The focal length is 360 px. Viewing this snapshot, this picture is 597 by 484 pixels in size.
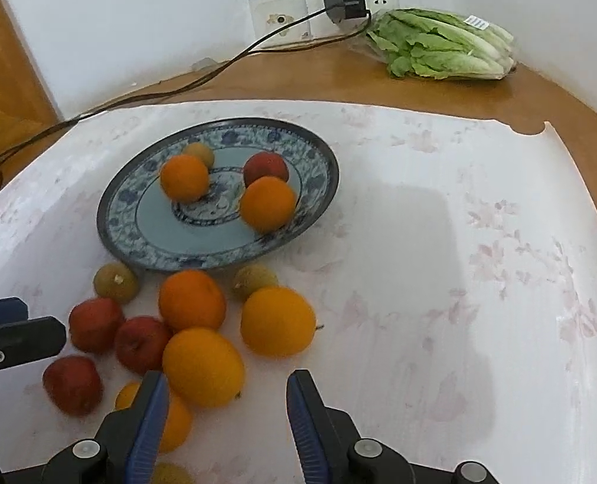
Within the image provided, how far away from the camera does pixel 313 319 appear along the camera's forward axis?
0.546 feet

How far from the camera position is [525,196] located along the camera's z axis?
0.24 metres

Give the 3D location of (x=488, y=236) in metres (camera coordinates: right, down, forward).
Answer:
(0.127, -0.007, 0.219)

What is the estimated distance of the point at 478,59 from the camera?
38.0 centimetres

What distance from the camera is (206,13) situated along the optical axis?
45.9 centimetres

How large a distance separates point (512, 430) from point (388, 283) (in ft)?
0.35

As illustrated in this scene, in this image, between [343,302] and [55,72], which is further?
[55,72]

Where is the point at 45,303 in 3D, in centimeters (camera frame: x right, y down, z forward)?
(-17.5, 3.9, 20.6)

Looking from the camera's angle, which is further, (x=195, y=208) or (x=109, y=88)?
(x=109, y=88)

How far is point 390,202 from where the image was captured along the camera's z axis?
0.25 metres

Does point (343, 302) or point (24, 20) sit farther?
point (24, 20)

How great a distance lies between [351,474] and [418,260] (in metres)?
0.16

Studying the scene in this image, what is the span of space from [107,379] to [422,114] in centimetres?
35.4

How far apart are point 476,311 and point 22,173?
1.534ft

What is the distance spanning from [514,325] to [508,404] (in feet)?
0.15

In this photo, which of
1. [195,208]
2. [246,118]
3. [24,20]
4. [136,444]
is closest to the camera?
[136,444]

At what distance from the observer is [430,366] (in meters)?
0.17

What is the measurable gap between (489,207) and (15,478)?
0.942 feet

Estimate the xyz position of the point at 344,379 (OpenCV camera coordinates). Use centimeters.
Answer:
(2.4, 6.5, 16.5)

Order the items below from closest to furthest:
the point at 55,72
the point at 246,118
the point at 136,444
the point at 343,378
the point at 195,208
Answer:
1. the point at 136,444
2. the point at 343,378
3. the point at 195,208
4. the point at 246,118
5. the point at 55,72

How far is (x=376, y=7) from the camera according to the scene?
0.53 metres

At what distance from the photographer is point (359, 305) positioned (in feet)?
0.64

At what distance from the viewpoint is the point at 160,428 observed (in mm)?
88
